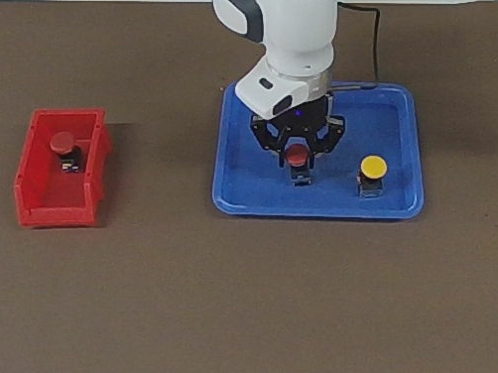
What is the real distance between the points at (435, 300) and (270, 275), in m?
0.25
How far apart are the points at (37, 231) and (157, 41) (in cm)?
42.0
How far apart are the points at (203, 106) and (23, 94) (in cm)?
32.6
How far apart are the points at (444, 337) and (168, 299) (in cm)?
40.0
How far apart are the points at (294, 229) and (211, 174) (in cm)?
16.3
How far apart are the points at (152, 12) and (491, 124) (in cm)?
68.7
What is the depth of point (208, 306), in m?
0.88
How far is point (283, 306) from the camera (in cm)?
88.1
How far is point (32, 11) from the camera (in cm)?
121.0
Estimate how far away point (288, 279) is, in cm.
90.4
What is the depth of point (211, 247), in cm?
93.0
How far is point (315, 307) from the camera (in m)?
0.88
